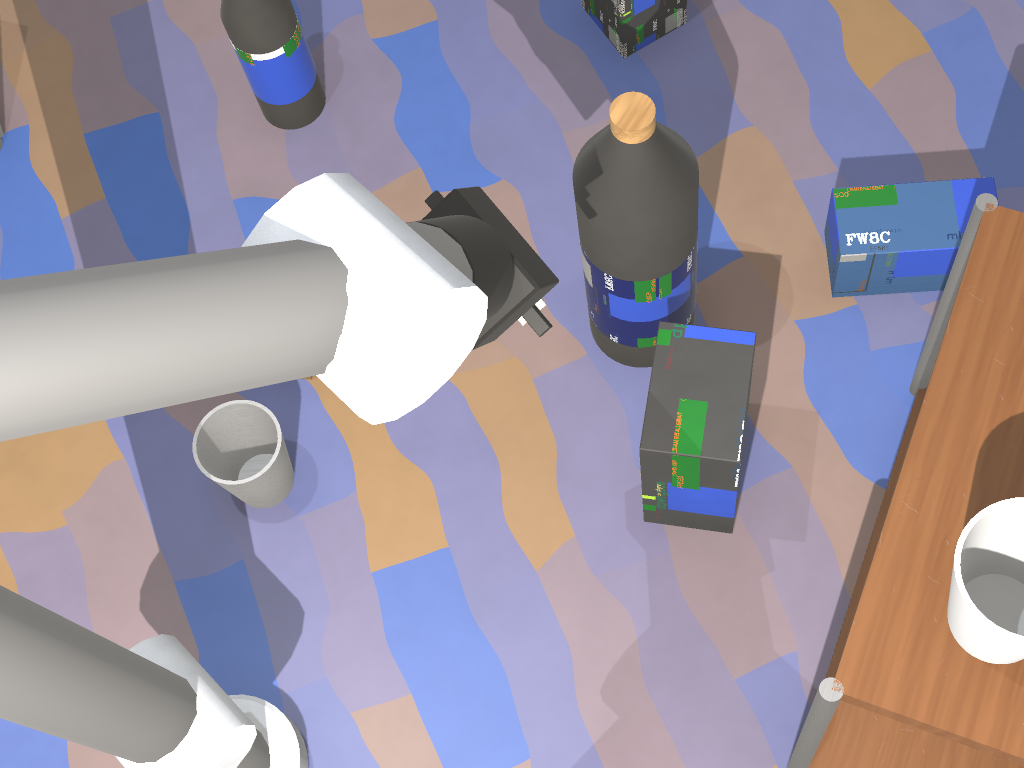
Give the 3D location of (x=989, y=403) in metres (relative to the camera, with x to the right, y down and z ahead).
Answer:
(0.282, 0.012, 0.897)

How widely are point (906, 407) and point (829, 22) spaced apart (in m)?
0.378

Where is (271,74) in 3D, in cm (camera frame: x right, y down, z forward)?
(-20.6, -26.5, 130.3)

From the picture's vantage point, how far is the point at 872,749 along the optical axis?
109.7 cm

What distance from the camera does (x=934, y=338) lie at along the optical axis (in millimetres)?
1121

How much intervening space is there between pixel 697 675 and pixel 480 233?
19.83 inches

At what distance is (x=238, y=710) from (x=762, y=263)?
22.90 inches

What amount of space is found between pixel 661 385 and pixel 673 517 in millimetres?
149

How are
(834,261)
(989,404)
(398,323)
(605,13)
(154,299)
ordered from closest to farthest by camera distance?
(154,299), (398,323), (989,404), (834,261), (605,13)

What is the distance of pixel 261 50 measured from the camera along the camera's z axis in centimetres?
127.1

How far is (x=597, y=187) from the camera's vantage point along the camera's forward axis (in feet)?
3.393

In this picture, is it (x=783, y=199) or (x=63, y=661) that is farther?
(x=783, y=199)

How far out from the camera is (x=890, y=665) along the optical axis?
842mm

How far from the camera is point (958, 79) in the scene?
1333 mm

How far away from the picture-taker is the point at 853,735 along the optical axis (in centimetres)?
110.2

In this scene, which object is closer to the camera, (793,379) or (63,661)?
(63,661)

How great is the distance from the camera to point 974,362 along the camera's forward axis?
2.981 ft
